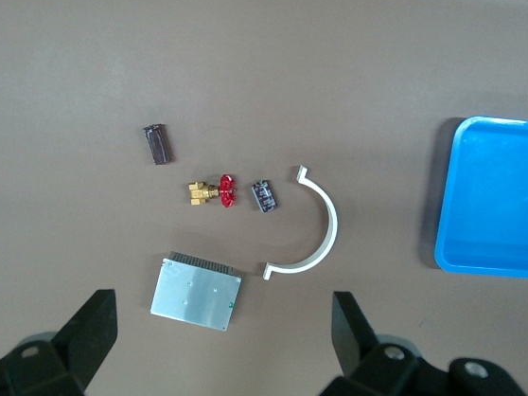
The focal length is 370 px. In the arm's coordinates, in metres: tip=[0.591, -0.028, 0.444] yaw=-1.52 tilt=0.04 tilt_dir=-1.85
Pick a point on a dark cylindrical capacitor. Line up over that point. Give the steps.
Dark cylindrical capacitor: at (154, 133)
Spot straight below the gripper: (230, 185)
Error right in the image: about -0.116 m
Error up in the image: about 0.085 m
Image right, in the arm's axes = (cos(yaw), sin(yaw)) = (cos(-1.52), sin(-1.52)) = (0.051, -0.999)
Image up, in the arm's axes = (-sin(yaw), cos(yaw)) = (0.999, 0.051)
Move = error right * image right + error up * image up = -0.116 * (0.051, -0.999) + 0.085 * (0.999, 0.051) = (0.079, 0.120) m
Target = tip + move = (0.591, -0.028) + (0.079, 0.120) = (0.670, 0.092) m
Length of the move = sqrt(0.079^2 + 0.120^2) = 0.144 m
Lined up already (within 0.02 m)? 0.144 >= 0.02, so no
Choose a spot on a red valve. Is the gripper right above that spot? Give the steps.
Red valve: at (226, 185)
Spot straight below the gripper: (230, 185)
Error right in the image: about -0.006 m
Error up in the image: about 0.001 m
Image right, in the arm's axes = (cos(yaw), sin(yaw)) = (cos(-1.52), sin(-1.52)) = (0.051, -0.999)
Image up, in the arm's axes = (-sin(yaw), cos(yaw)) = (0.999, 0.051)
Move = error right * image right + error up * image up = -0.006 * (0.051, -0.999) + 0.001 * (0.999, 0.051) = (0.001, 0.006) m
Target = tip + move = (0.591, -0.028) + (0.001, 0.006) = (0.592, -0.022) m
Length of the move = sqrt(0.001^2 + 0.006^2) = 0.006 m
Lined up (within 0.02 m)? 0.006 < 0.02, so yes
